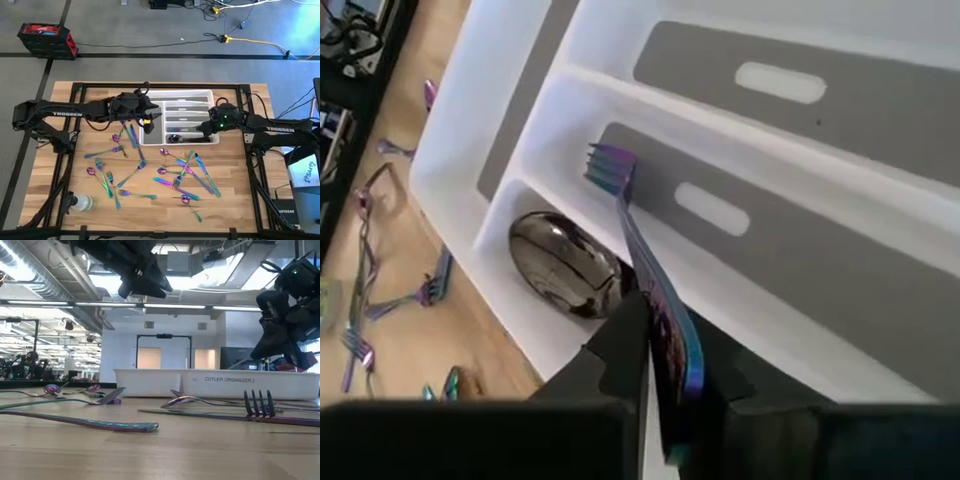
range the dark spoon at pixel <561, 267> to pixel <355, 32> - 21.3 inches.
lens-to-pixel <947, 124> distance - 6.0 inches.
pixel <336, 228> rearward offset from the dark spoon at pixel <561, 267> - 14.5 inches.
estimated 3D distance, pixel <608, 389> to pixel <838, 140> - 5.9 inches.
